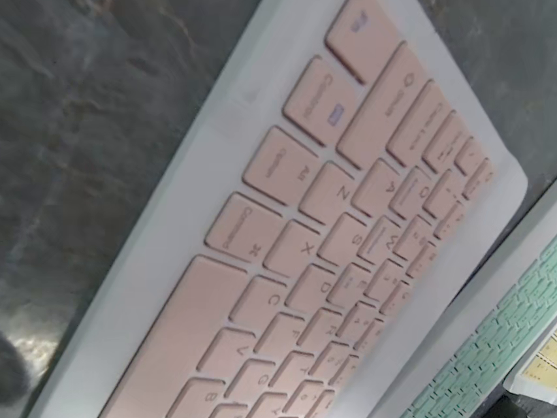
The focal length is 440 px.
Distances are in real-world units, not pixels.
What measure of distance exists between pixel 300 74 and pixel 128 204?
1.75 inches

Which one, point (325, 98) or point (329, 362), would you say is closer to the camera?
point (325, 98)

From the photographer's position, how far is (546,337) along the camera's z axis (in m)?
0.34

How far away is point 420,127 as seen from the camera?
5.17 inches

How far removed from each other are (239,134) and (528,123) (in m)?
0.13

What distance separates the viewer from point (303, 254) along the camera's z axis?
12.5cm

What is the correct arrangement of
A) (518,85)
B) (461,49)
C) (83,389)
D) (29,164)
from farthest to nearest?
(518,85) > (461,49) > (83,389) > (29,164)

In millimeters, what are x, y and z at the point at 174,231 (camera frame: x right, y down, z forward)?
(-23, 5, 94)

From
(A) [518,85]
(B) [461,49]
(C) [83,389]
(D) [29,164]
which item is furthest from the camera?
(A) [518,85]

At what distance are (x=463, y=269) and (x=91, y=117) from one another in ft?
0.55

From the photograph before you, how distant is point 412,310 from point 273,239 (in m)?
0.10

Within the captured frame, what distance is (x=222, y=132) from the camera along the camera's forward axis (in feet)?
0.30

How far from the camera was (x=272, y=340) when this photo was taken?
0.14 m

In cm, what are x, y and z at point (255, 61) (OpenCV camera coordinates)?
(-0.5, -2.7, 8.8)

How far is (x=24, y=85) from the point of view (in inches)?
2.72

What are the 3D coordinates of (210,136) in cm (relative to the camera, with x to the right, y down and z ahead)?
(-1.4, -1.4, 9.0)

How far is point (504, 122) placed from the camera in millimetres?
163

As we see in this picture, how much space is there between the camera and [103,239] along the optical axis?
89 millimetres

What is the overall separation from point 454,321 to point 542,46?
120 millimetres

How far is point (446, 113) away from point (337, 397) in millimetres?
111

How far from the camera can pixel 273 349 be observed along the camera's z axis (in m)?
0.14

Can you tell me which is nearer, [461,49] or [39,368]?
[39,368]
